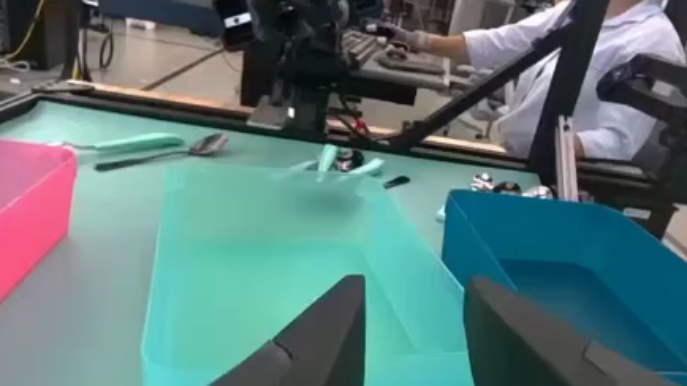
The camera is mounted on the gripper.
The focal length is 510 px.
From where this photo was taken, how far away is the surface at (x=470, y=293) (m)? Just the number.
0.098
Compute the depth of the surface at (x=543, y=266) in camera coordinates. Use m. Just the number.
0.516
What distance separates the surface at (x=325, y=121) from the camera (m)? Just the number.
0.758
How far off is the surface at (x=448, y=214) from the surface at (x=102, y=227) (m)? Just the number.
0.311
